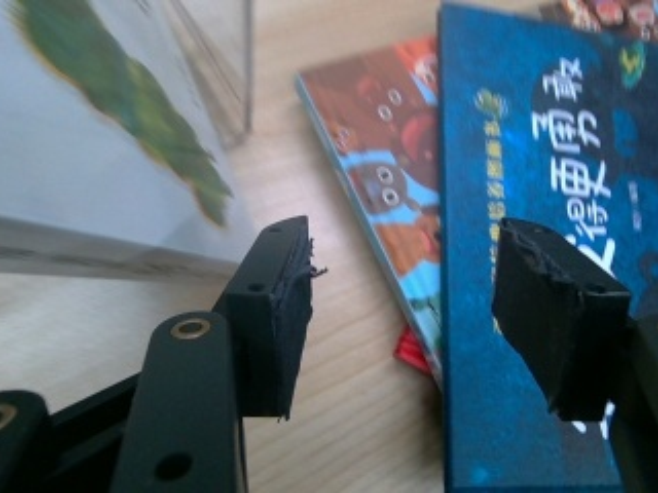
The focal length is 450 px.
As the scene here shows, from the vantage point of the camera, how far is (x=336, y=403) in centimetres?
17.9

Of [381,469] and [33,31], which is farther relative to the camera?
[381,469]

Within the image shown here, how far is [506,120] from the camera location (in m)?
0.19

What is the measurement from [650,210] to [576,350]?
16.0 centimetres

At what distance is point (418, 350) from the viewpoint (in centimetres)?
18.0

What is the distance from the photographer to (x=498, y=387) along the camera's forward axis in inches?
6.31

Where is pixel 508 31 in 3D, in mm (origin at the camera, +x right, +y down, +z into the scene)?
(85, -102, 204)

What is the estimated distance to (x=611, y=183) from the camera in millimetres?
191

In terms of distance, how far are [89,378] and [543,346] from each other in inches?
6.22

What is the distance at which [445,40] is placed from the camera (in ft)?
0.65

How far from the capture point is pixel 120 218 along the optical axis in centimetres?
9.3

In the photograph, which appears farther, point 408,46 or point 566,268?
point 408,46

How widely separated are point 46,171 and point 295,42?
16.9cm

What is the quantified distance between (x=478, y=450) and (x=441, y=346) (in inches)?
1.52

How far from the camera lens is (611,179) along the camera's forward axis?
0.628 feet

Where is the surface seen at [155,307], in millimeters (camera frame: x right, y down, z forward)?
(-67, 24, 179)

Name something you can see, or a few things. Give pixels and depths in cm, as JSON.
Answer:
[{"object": "orange-and-blue picture book", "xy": [377, 175], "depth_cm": 18.4}]
